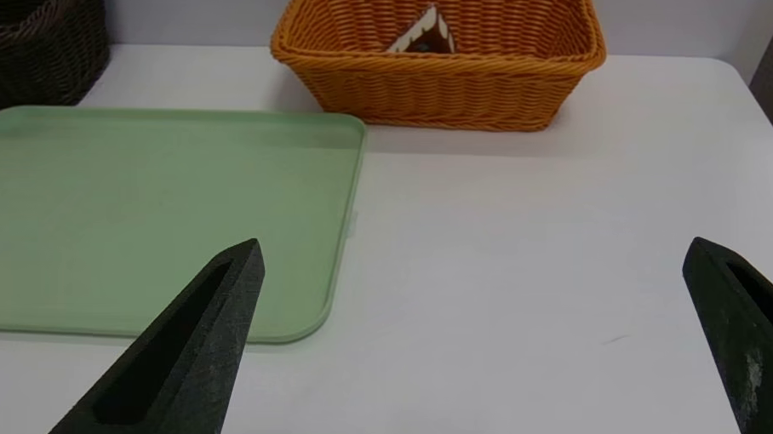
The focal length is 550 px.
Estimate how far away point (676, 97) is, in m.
0.583
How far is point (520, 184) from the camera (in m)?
0.485
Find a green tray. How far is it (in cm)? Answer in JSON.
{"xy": [65, 219], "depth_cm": 45.2}
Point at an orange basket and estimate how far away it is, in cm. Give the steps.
Location: (497, 86)
Edges: (271, 46), (605, 55)
Apparent span = √((605 − 271)² + (55 − 46)²) = 334 px
Actual span ≈ 28.6 cm
Distance from the camera = focal length × actual span / apparent span = 550 × 28.6 / 334 = 47.1 cm
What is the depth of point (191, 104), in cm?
57.5
